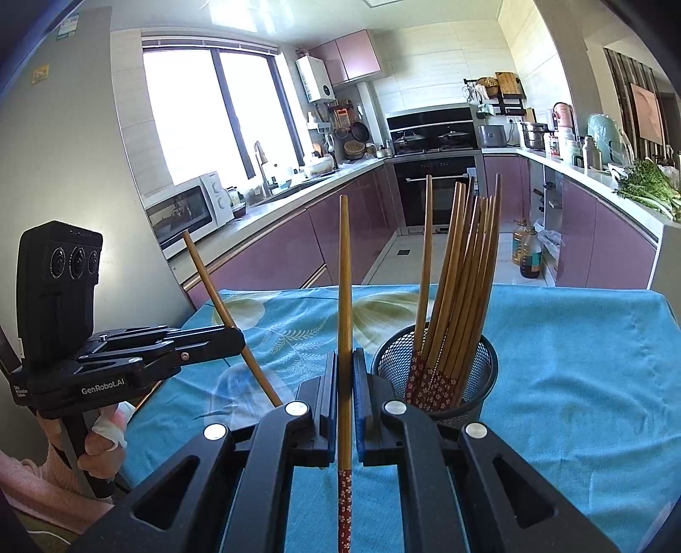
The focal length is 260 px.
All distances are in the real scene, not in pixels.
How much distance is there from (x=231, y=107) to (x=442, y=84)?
2.032m

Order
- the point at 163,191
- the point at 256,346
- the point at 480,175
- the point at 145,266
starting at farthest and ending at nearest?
1. the point at 480,175
2. the point at 163,191
3. the point at 145,266
4. the point at 256,346

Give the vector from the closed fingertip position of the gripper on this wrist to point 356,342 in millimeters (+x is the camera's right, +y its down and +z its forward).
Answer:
(18, 27, 216)

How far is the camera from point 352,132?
2.435 m

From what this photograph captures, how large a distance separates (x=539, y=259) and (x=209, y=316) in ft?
5.973

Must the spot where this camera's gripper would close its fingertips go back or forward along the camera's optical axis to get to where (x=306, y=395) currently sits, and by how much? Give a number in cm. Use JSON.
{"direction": "back", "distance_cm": 4.0}

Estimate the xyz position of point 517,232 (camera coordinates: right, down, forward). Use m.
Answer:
(1.229, -0.440, 1.497)

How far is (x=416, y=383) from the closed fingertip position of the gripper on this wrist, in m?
0.095

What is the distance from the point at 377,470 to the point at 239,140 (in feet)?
6.643

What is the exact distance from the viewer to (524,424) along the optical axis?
0.578ft

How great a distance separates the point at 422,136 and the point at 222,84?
1.803 m

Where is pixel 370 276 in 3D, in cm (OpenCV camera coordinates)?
(20.8, -13.7, 192.5)

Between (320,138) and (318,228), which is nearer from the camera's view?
(318,228)

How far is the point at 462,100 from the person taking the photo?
6.183ft

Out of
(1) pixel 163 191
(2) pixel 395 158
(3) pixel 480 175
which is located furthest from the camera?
(2) pixel 395 158

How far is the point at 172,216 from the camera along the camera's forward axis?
2.578 feet

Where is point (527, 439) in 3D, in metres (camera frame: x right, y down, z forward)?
(0.165, 0.129, 0.162)

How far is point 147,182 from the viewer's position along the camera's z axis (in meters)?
0.885

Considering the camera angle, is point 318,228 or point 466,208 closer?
point 466,208

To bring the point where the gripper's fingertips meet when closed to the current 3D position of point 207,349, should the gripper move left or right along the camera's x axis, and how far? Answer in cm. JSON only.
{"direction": "left", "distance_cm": 8.0}

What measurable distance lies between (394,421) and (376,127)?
298.8cm

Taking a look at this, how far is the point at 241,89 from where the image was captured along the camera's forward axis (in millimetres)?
1497

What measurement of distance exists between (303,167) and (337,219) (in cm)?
99.2

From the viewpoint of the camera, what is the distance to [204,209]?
0.899 metres

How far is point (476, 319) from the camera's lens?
16.8 cm

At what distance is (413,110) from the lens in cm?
208.1
